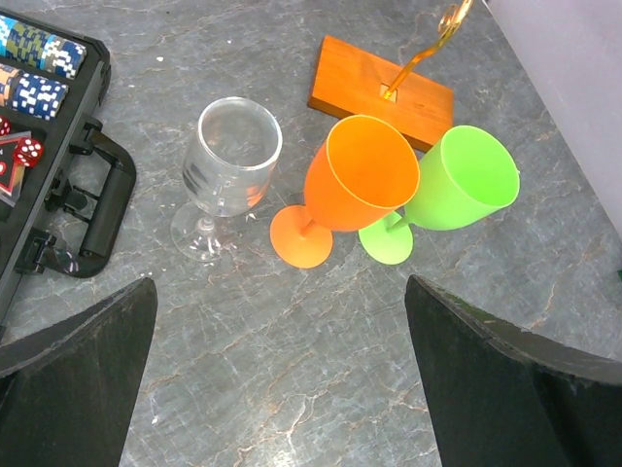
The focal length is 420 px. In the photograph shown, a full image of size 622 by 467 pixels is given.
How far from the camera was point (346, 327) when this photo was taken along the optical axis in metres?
0.45

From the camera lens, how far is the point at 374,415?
428 millimetres

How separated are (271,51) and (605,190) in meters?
0.58

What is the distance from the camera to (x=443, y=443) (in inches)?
4.56

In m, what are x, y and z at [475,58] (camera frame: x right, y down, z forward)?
(0.280, -0.298, 0.730)

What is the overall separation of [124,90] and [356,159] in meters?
0.28

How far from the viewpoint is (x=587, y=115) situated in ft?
2.41

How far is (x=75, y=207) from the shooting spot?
0.37 meters

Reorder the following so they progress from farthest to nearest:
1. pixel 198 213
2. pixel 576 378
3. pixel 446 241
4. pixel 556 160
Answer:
pixel 556 160 → pixel 446 241 → pixel 198 213 → pixel 576 378

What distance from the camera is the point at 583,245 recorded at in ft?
2.13

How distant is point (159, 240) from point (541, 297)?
0.49m

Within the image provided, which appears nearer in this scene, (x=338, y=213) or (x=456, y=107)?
(x=338, y=213)

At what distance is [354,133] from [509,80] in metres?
0.53

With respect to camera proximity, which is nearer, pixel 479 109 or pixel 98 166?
pixel 98 166

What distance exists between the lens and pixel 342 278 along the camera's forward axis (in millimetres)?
475

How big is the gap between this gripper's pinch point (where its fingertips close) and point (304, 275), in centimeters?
31.1

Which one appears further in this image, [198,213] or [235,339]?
[198,213]

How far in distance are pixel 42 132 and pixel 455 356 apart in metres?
0.39

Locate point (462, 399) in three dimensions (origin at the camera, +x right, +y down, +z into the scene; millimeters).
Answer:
(37, 41, 104)

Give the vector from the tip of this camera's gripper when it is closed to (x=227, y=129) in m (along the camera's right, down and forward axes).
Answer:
(-0.051, -0.094, 0.154)

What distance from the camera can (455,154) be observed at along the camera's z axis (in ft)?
1.36

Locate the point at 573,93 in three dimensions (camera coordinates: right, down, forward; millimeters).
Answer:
(456, -243, 750)

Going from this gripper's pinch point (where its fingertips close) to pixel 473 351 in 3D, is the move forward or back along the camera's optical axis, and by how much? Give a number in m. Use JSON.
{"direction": "back", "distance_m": 0.051}

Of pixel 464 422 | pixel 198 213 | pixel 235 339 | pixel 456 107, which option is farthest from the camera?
pixel 456 107

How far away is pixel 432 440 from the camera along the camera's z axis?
17.41 inches

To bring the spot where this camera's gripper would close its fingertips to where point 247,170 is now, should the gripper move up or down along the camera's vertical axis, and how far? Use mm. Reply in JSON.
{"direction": "up", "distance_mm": 60}

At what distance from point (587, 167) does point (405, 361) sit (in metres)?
0.51
